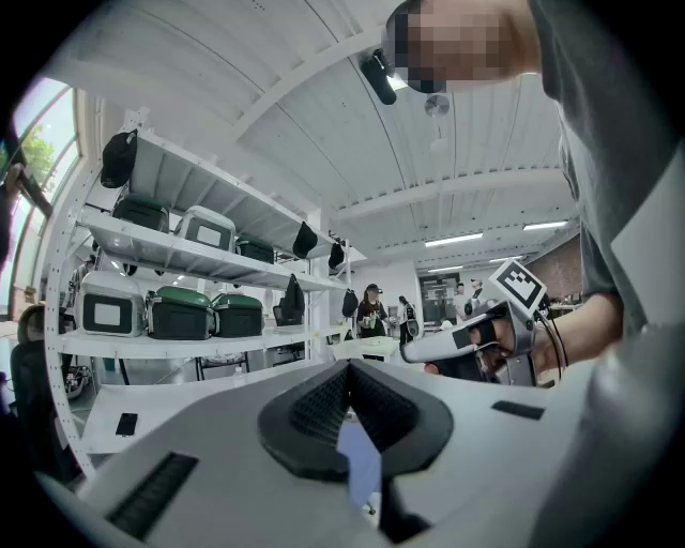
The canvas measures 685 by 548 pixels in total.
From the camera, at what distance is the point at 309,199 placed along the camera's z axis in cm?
204.9

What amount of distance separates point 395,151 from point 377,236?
81.57 inches

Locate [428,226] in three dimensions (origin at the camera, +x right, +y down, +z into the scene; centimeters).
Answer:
(174.6, -108.5, 306.2)

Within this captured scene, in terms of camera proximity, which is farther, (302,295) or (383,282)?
(383,282)

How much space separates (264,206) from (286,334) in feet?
2.73

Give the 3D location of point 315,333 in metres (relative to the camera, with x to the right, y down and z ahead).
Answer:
(-0.215, 0.403, 1.141)

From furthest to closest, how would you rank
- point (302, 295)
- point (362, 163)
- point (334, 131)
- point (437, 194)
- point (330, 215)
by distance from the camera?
point (330, 215), point (437, 194), point (362, 163), point (334, 131), point (302, 295)

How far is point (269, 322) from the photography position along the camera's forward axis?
331.2 centimetres

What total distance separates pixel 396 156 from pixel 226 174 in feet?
5.79

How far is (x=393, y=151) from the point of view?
150.7 cm

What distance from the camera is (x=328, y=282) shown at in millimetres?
1374

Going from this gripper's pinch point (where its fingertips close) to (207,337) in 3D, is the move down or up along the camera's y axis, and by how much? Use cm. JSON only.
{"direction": "down", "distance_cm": 23.6}

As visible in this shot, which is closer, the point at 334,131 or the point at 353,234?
the point at 334,131

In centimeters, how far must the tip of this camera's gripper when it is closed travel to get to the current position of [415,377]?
4.6

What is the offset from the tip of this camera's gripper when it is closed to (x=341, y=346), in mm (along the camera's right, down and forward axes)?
(-31, 549, 1263)

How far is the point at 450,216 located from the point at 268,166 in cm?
307.4

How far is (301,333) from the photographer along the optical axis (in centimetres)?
105.5

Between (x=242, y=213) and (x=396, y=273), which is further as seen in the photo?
(x=396, y=273)

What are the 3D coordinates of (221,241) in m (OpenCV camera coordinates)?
(-0.645, -0.194, 0.716)

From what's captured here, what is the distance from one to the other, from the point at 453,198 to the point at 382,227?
1.40 metres

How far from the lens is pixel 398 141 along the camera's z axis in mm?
1375

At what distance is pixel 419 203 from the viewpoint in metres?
2.38

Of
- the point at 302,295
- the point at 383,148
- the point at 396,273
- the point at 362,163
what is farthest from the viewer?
the point at 396,273

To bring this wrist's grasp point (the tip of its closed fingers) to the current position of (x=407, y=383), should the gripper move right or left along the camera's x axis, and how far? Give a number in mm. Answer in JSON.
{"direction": "right", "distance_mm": 23}

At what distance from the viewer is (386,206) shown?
2239 mm

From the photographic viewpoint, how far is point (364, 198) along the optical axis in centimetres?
236.1

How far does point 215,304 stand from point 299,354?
1.73 meters
